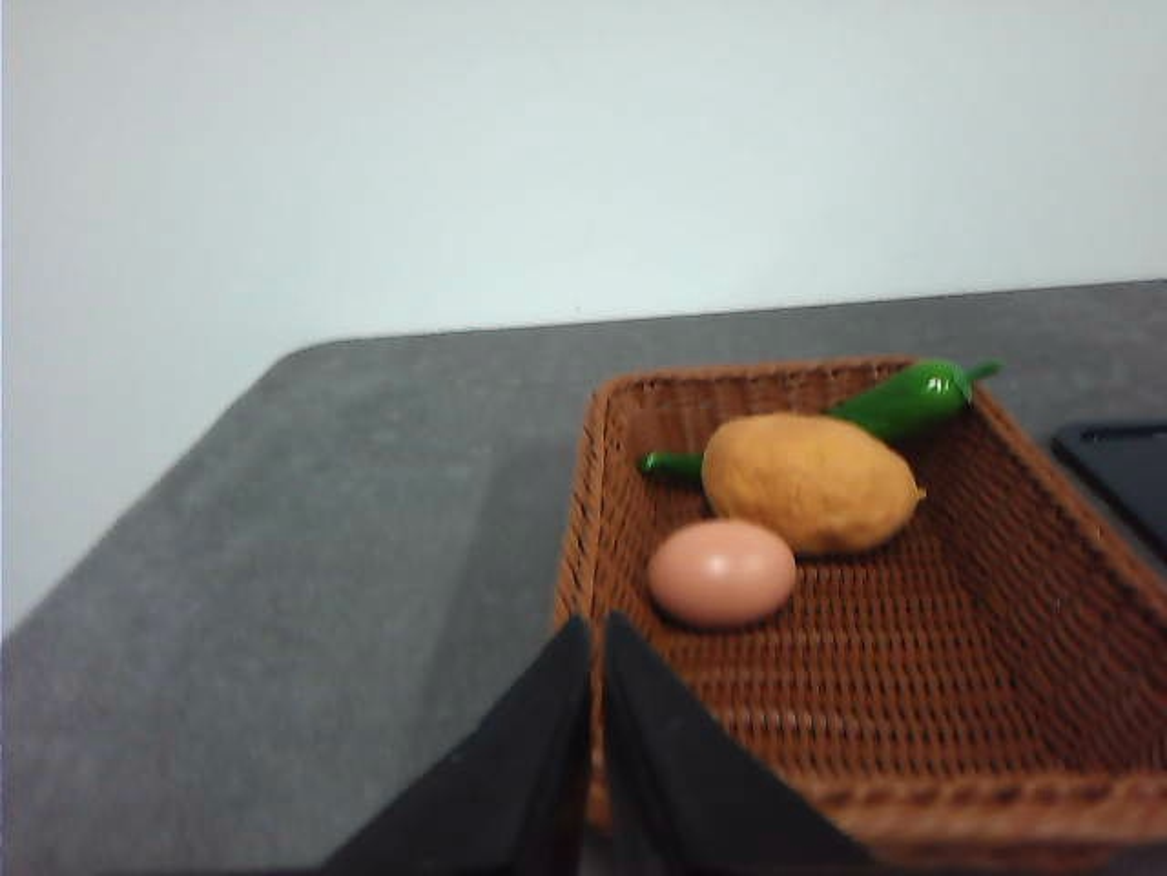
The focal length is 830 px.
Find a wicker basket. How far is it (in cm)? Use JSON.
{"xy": [1023, 604], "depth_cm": 31.4}
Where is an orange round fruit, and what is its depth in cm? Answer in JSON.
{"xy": [810, 480], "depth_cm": 34.7}
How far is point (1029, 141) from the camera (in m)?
0.685
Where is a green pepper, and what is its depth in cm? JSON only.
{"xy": [903, 398], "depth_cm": 39.6}
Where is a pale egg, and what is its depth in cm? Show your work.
Pixel: (722, 570)
Opposite edges: (648, 574), (795, 574)
Span in pixels = 795 - 648 = 147 px
Actual span: about 5.9 cm
Distance from the camera = focal length * actual span / span in pixels = 830 * 5.9 / 147 = 33.3 cm
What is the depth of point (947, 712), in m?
0.294
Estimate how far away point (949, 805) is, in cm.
20.1
